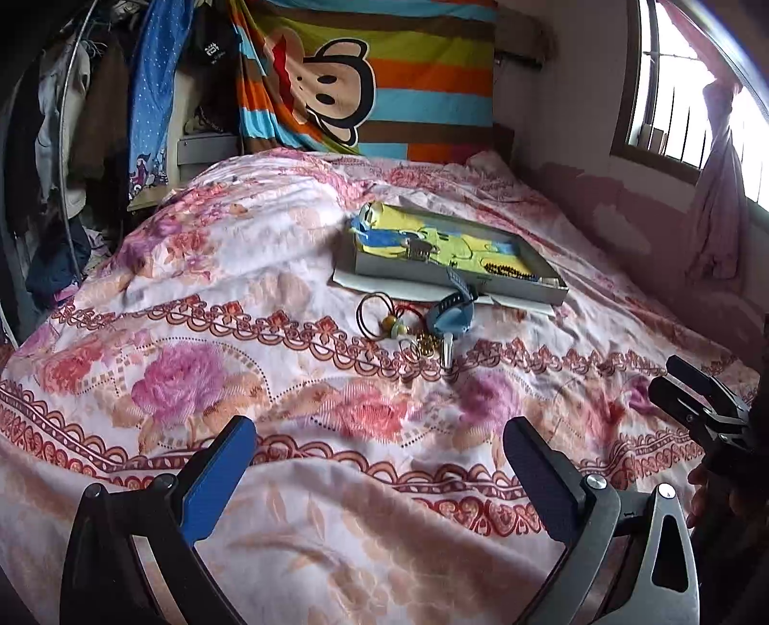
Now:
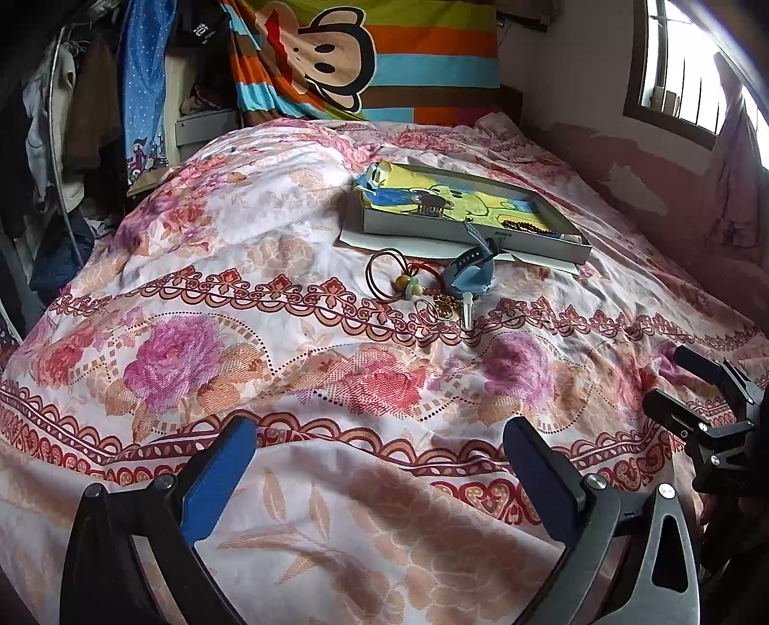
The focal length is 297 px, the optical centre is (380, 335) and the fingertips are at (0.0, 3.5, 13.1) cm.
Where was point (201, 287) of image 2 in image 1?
[205, 316]
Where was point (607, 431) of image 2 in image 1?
[573, 458]
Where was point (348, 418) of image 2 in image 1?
[339, 442]
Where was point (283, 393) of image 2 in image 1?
[282, 418]
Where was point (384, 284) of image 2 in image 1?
[372, 324]
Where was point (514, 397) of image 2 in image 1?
[486, 428]
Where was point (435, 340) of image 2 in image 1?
[417, 376]
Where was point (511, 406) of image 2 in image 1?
[482, 436]
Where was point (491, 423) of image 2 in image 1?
[464, 450]
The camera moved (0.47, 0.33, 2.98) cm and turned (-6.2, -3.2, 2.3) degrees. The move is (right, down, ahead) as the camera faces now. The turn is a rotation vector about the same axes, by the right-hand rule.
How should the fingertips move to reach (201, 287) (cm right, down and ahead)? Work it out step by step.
Match in image 1: (205, 316)
Lens distortion: too large to triangulate
Estimated depth: about 22.9 cm
Right of the camera: about -16.1 cm
Down from the camera: about -4.3 cm
From the fingertips = (right, down, depth) - fingertips = (-16.1, -4.3, 22.9) - (0.0, 3.5, 13.1) = (-16.1, -7.8, 9.8) cm
Between the fingers? no
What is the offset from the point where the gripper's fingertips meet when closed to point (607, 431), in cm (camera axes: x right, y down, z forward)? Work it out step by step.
Match in image 1: (573, 458)
Lens distortion: too large to triangulate
Estimated depth: about 18.0 cm
Right of the camera: about 18.6 cm
Down from the camera: about 7.8 cm
From the fingertips = (right, down, depth) - fingertips = (18.6, 7.8, 18.0) - (0.0, 3.5, 13.1) = (18.6, 4.3, 4.9) cm
Between the fingers? no
